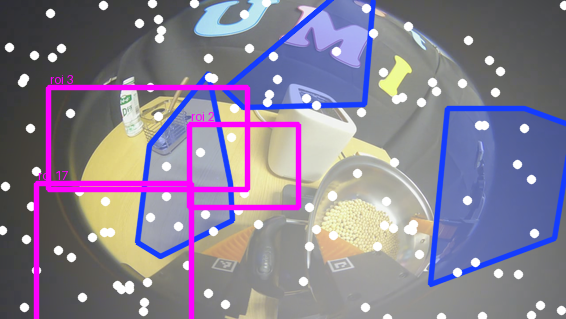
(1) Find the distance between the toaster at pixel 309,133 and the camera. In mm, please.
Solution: 203 mm.
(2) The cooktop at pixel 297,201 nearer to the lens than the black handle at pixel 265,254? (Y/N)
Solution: N.
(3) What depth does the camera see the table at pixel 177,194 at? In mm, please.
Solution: 195 mm.
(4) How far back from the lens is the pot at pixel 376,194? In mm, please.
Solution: 216 mm.
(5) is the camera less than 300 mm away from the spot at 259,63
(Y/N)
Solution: N.
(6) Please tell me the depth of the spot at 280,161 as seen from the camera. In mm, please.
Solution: 264 mm.
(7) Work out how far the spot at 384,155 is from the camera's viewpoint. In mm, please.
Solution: 507 mm.
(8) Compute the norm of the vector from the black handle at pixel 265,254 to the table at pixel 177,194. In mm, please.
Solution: 213 mm.
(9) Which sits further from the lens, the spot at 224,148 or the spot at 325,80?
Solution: The spot at 325,80.
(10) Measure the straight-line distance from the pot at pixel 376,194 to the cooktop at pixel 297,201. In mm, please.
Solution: 148 mm.
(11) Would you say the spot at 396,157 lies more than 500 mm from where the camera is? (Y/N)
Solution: Y.
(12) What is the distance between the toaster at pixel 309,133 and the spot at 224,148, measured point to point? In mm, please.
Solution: 210 mm.
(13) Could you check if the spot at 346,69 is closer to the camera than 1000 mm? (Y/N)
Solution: Y.
